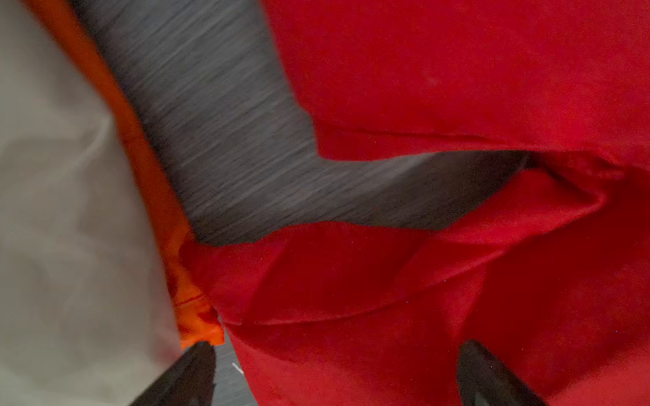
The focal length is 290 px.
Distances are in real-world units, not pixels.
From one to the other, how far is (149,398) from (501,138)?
0.431ft

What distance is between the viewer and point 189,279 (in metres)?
0.144

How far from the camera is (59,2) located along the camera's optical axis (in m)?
0.122

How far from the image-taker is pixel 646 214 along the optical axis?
102mm

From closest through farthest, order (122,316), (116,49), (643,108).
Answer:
(643,108) < (122,316) < (116,49)

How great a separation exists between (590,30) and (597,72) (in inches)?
0.51

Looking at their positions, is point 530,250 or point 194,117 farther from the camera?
point 194,117

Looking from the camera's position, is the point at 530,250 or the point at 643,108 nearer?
the point at 643,108

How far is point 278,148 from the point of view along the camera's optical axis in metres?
0.140

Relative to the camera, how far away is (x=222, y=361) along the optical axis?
7.29 inches

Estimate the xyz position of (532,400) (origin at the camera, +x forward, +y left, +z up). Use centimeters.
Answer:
(6.8, -4.9, -4.4)

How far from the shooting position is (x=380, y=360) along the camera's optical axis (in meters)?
0.121

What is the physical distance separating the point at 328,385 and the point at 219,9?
15.8 centimetres

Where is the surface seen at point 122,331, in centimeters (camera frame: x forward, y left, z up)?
(11.5, 7.8, -4.7)

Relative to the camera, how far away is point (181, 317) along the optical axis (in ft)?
0.474

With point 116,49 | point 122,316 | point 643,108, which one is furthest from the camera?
point 116,49

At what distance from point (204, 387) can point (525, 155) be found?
14.6 centimetres

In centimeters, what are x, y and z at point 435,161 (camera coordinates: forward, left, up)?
(12.9, -5.0, 1.7)

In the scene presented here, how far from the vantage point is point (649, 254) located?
0.333 ft

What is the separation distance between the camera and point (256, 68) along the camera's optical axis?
131 mm

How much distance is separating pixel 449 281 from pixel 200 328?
0.123 m

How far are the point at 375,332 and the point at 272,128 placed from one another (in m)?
0.097

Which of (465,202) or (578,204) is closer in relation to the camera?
(578,204)
